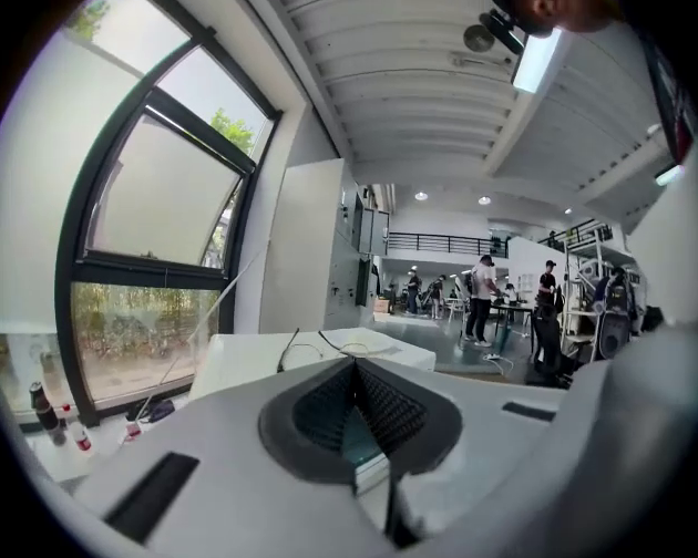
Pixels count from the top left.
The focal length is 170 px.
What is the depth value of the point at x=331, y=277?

Approx. 843 mm.

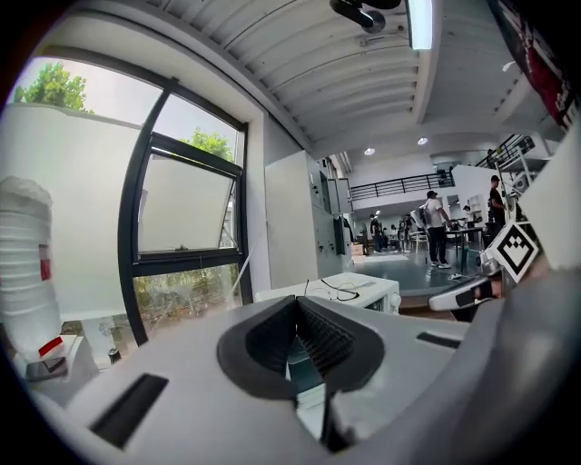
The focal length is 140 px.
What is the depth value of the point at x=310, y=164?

Approx. 1039 mm.

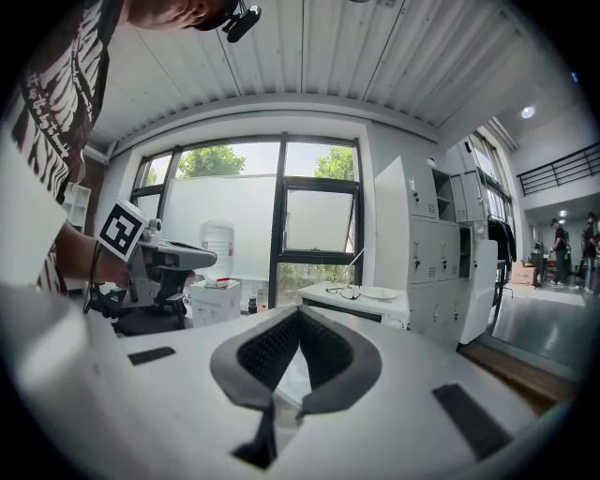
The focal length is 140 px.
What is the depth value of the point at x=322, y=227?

Approx. 1682 mm.

